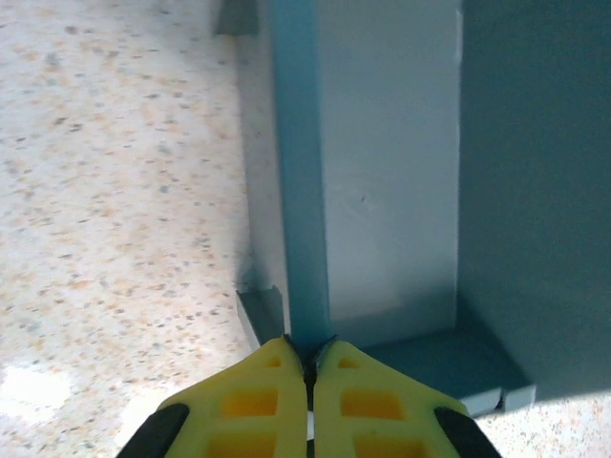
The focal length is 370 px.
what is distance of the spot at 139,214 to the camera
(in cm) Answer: 17.9 cm
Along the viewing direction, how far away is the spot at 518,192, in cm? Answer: 17.9 cm
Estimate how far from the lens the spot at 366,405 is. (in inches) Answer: 2.7 in
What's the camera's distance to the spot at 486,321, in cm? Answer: 20.5 cm
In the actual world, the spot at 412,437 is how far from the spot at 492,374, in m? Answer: 0.157 m
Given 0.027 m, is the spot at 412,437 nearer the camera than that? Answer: no
